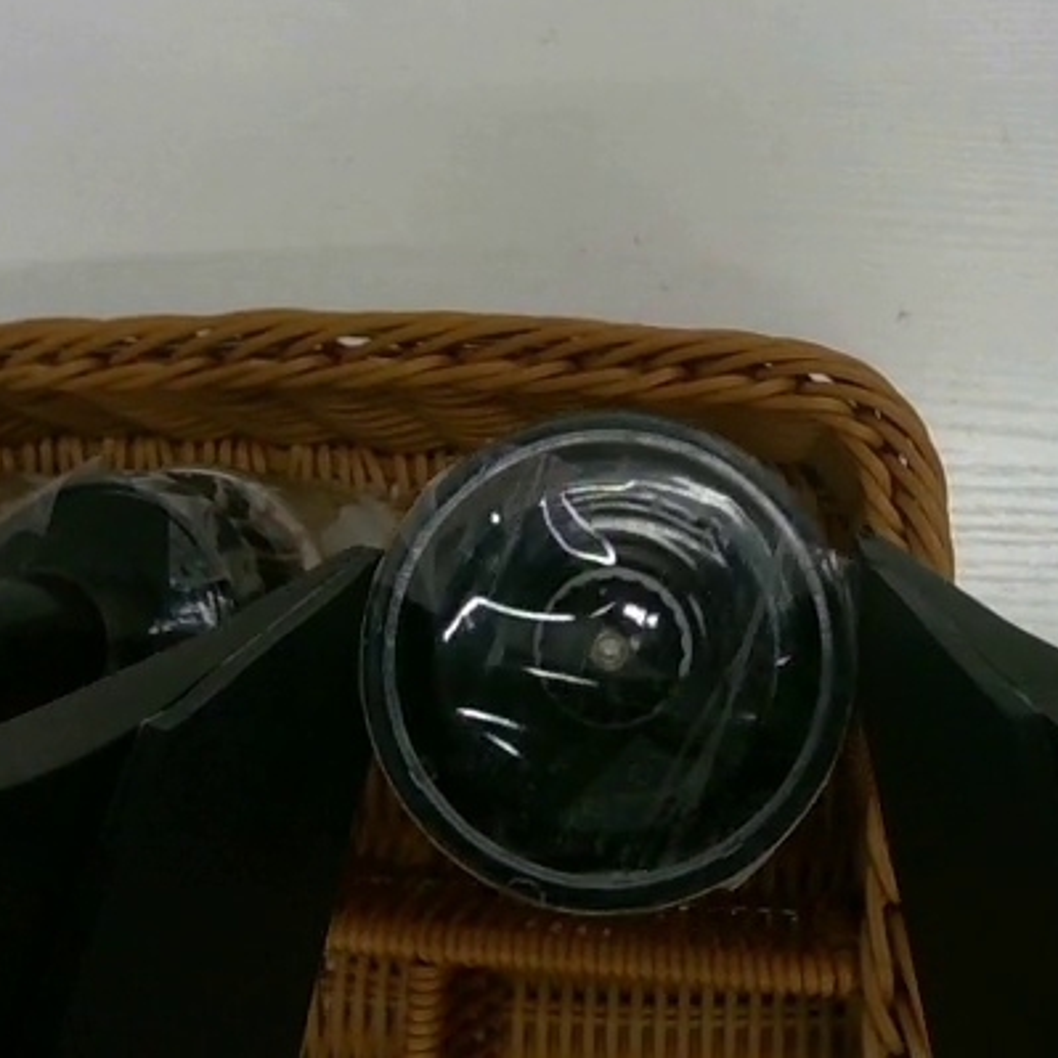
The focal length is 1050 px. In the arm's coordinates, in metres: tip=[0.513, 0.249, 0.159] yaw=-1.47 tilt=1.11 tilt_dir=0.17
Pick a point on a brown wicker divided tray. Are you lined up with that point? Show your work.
Brown wicker divided tray: at (786, 963)
Spot straight below the gripper: (616, 566)
Offset right in the picture ~ 0.019 m
Offset up in the picture ~ -0.069 m
Picture right, in the arm's axes = (cos(yaw), sin(yaw)) = (cos(-1.47), sin(-1.47)) = (0.101, -0.995)
Picture up, in the arm's axes = (-sin(yaw), cos(yaw)) = (0.995, 0.101)
Move = offset right * picture right + offset up * picture up = 0.019 * (0.101, -0.995) + (-0.069) * (0.995, 0.101) = (-0.067, -0.026) m
Goal = tip + move = (0.513, 0.249) + (-0.067, -0.026) = (0.446, 0.223) m
Length of the move = sqrt((-0.067)**2 + (-0.026)**2) = 0.072 m
Lined up (within 0.02 m)? 0.072 >= 0.02, so no
